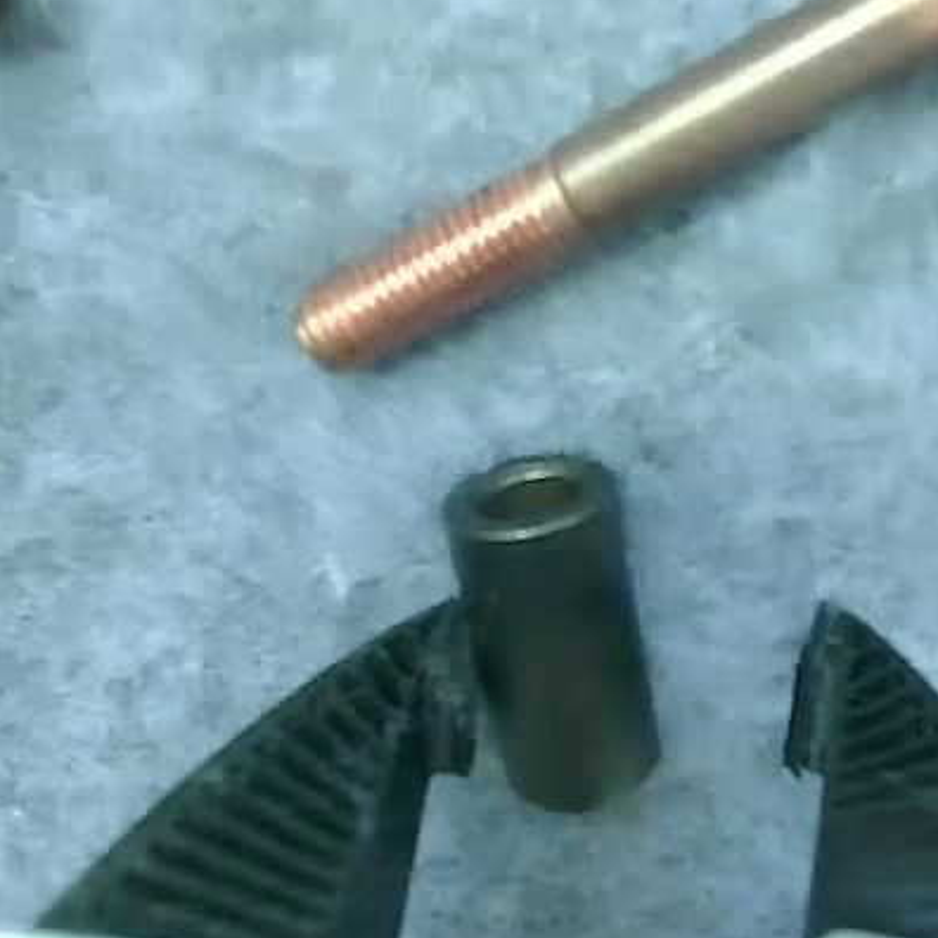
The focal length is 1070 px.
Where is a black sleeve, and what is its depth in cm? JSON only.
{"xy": [550, 631], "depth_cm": 10.5}
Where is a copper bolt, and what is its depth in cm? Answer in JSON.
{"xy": [716, 105], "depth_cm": 9.1}
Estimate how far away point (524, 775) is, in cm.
11.5
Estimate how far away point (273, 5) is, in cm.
9.7
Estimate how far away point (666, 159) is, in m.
0.094
